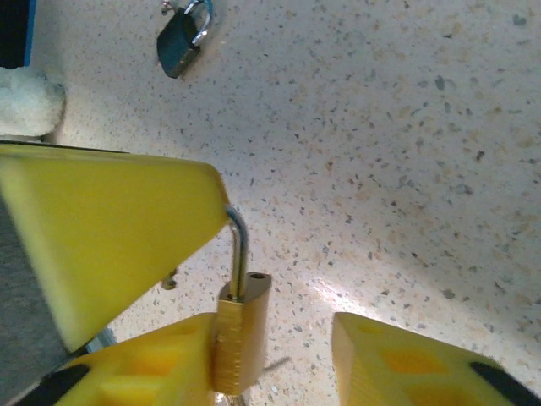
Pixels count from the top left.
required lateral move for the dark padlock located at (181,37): left
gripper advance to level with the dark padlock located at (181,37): 6.0 inches
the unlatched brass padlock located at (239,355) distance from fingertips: 0.6 inches
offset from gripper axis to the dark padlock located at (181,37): 2.2 inches left, then 3.0 inches up
